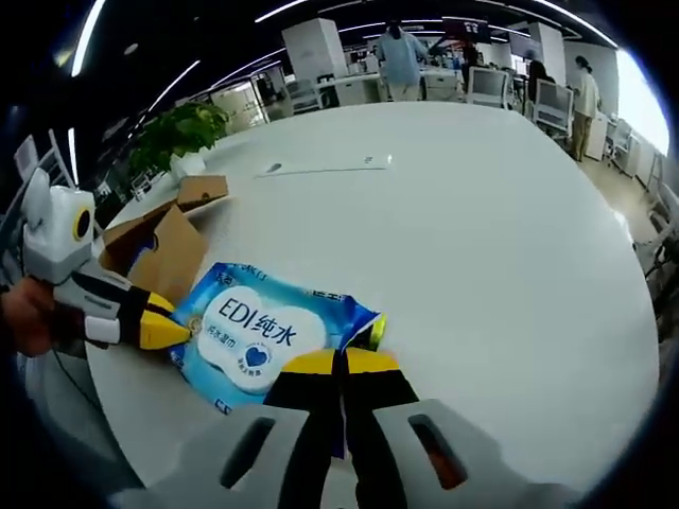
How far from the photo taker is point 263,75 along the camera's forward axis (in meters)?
4.175

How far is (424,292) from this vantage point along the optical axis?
0.587ft

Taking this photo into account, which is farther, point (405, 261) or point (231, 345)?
point (405, 261)

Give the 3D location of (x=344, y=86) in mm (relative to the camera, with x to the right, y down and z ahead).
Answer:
(52, -2174, 2376)

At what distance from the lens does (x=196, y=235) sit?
28.5 cm

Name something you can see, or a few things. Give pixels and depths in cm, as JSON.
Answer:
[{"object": "box", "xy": [160, 249], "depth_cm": 20.9}, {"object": "green plant", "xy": [190, 127], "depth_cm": 49.3}, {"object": "table", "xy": [477, 233], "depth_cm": 20.6}, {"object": "thin strip", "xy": [329, 167], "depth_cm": 38.6}]

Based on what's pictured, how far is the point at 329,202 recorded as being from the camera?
12.01 inches

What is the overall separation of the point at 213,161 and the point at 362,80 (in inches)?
98.77

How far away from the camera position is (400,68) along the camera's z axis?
5.616 feet

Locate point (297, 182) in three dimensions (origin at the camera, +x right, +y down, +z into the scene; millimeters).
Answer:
(-74, -118, 370)

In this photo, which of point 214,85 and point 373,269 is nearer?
point 373,269

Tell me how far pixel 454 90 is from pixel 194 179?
2.759m

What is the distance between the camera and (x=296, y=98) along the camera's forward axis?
264.5 cm

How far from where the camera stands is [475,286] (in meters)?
0.168

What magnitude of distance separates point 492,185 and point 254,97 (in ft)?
20.720

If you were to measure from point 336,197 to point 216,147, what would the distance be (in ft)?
3.288

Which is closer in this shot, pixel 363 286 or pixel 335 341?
pixel 335 341

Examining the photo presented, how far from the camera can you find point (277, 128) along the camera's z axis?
77.5 cm
